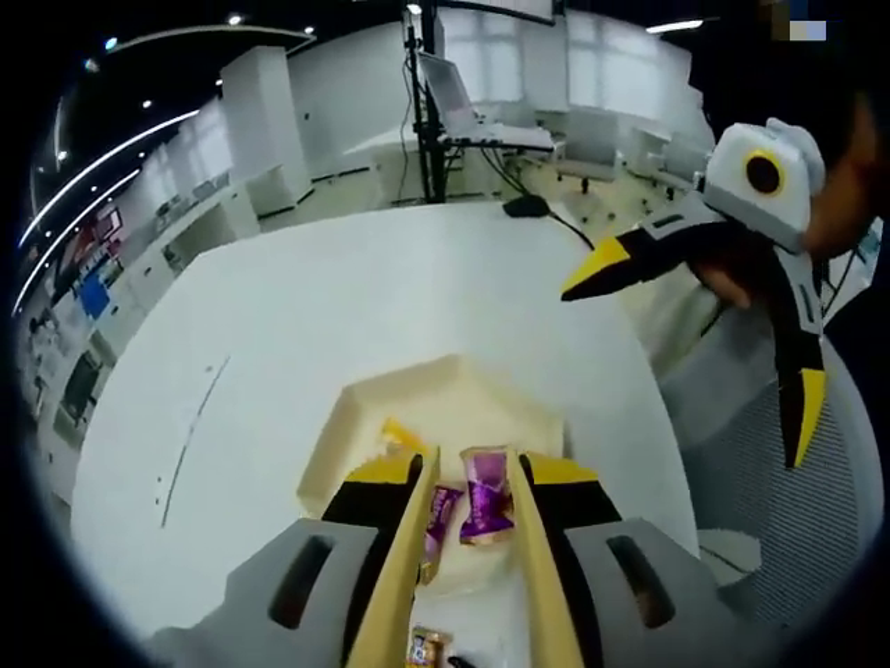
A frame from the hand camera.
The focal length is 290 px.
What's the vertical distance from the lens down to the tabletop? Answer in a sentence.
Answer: The lens's height over the tabletop is 24.2 cm.
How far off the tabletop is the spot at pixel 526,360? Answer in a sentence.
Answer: Relative to the tabletop, the height of the spot at pixel 526,360 is 0.0 cm.
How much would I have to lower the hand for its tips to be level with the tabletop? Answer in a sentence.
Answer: The tool tip's height over the tabletop is 11.9 cm.
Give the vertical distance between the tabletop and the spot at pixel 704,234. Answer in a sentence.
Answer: Measured up from the tabletop, the spot at pixel 704,234 is at 17.6 cm.
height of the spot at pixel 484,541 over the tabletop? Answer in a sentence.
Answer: Relative to the tabletop, the height of the spot at pixel 484,541 is 1.6 cm.
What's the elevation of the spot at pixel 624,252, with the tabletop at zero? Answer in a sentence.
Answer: Relative to the tabletop, the height of the spot at pixel 624,252 is 15.9 cm.
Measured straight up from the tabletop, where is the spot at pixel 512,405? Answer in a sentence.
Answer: The spot at pixel 512,405 is 2.0 cm above the tabletop.
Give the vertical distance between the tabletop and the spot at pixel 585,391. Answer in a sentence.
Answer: Relative to the tabletop, the height of the spot at pixel 585,391 is 0.0 cm.
